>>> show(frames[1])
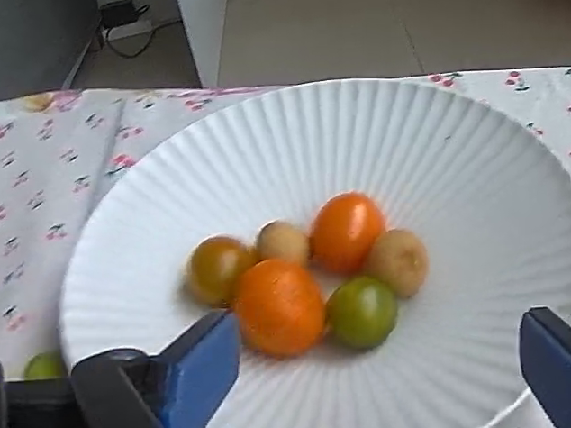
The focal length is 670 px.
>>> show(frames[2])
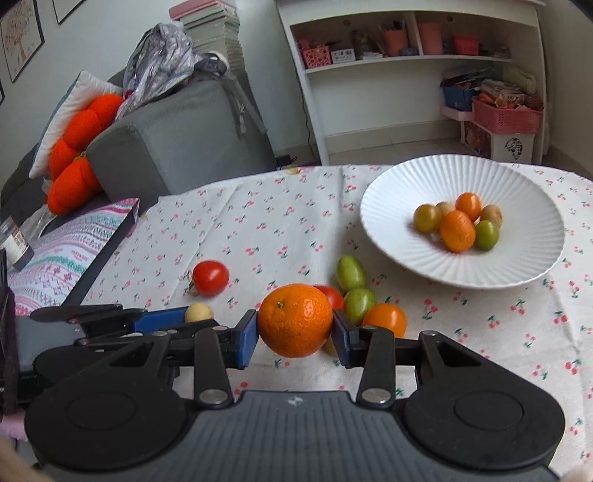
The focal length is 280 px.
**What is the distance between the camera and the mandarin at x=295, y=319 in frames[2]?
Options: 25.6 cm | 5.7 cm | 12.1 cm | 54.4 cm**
12.1 cm

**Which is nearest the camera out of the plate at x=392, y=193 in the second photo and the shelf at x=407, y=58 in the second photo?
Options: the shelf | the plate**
the plate

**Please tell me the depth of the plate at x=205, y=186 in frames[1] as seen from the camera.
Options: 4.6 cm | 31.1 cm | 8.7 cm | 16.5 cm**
31.1 cm

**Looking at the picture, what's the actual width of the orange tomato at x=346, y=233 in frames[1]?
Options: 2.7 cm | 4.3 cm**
2.7 cm

